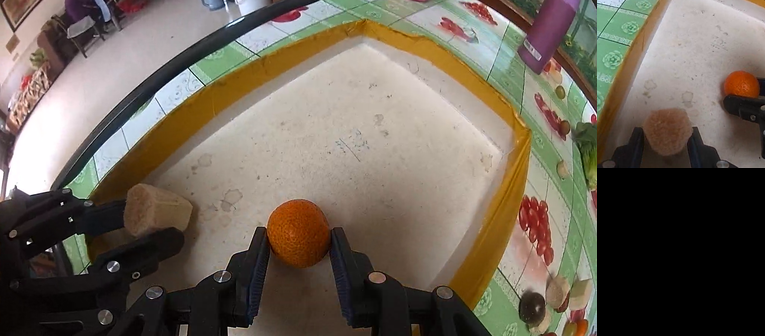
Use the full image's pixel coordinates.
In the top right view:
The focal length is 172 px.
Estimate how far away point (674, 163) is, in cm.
12.5
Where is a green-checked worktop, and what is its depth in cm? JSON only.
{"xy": [600, 51], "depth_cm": 16.5}
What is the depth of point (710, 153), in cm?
8.6
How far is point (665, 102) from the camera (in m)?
0.150
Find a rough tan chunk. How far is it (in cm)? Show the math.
Position in the image: (667, 131)
Edge pixels: (661, 109), (676, 154)
Span in pixels = √((676 - 661)² + (154 - 109)²) = 47 px
Actual span ≈ 2.9 cm
Depth = focal length × actual span / span in pixels = 172 × 2.9 / 47 = 10.6 cm
